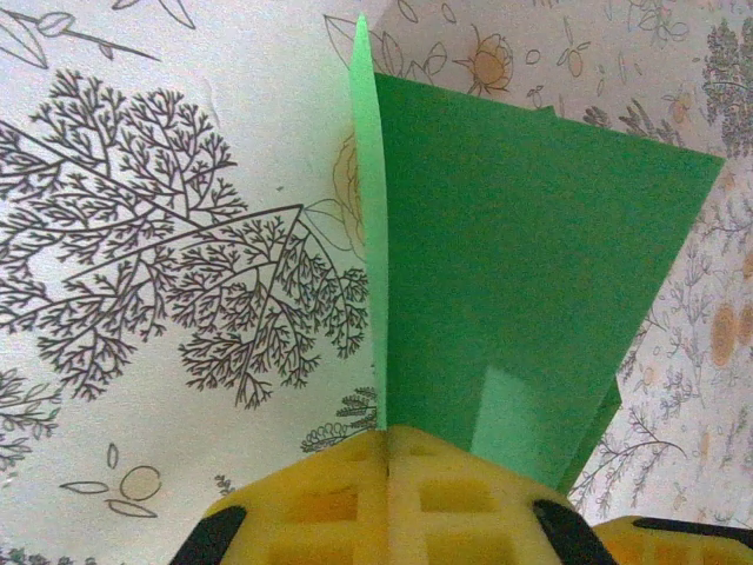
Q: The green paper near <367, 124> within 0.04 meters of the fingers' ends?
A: No
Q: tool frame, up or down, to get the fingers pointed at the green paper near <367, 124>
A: Up
